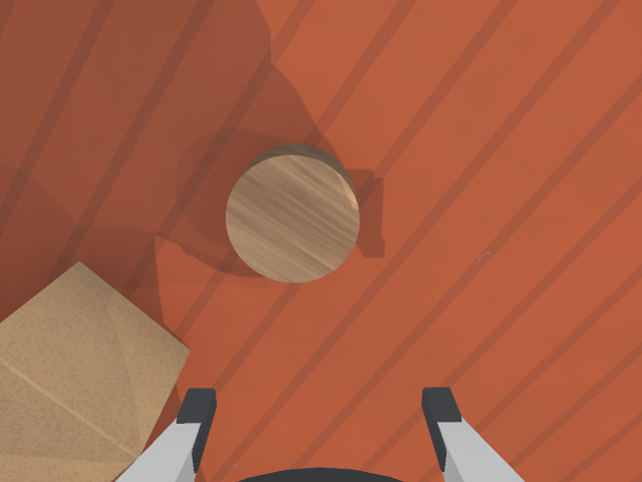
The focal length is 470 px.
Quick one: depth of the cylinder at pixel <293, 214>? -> 6.3 inches.
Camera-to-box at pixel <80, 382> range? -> Roughly 6.0 inches from the viewpoint.
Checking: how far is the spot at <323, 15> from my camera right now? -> The camera is 6.2 inches from the spot at <323, 15>.
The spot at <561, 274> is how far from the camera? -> I'd estimate 7.5 inches.
